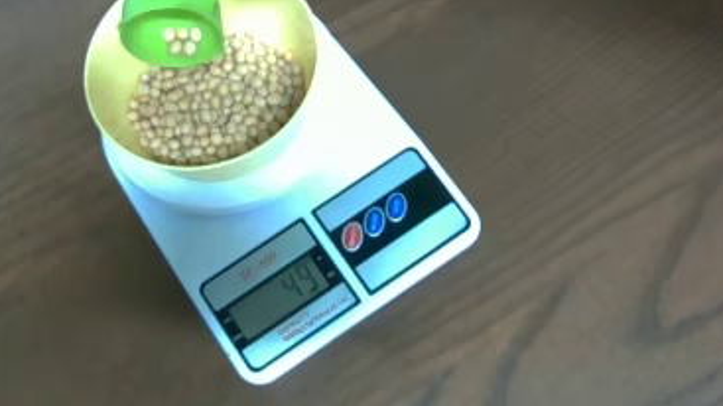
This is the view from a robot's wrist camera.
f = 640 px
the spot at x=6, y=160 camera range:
15.0 in
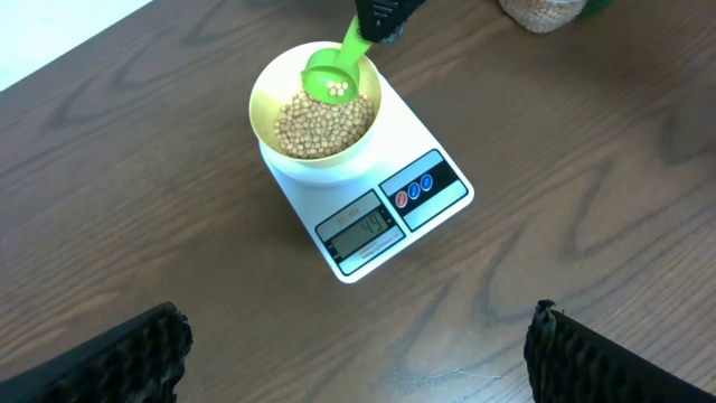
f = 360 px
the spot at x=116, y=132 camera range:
16.9 in
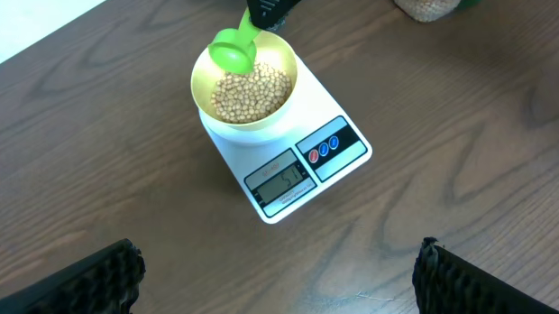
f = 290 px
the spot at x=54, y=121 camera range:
16.8 in
